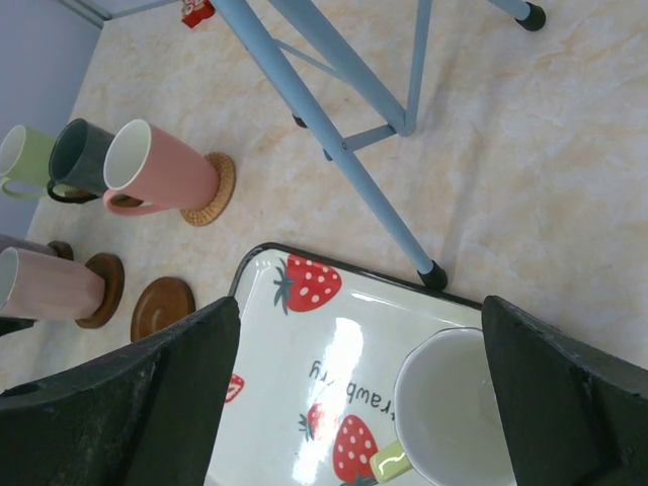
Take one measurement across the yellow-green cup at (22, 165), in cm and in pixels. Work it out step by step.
Actual size ~ 10.7 cm
Edges: (18, 198), (28, 128)
Size in the image = sqrt((28 - 18)**2 + (198 - 128)**2) = 71 px
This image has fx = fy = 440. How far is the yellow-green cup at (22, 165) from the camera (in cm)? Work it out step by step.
Depth = focal length * actual size / size in the image = 440 * 10.7 / 71 = 66.3 cm
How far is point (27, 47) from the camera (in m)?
0.798
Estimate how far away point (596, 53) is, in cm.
35.3
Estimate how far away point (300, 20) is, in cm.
27.2
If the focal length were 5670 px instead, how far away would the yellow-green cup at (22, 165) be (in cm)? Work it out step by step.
Depth = focal length * actual size / size in the image = 5670 * 10.7 / 71 = 854.5 cm
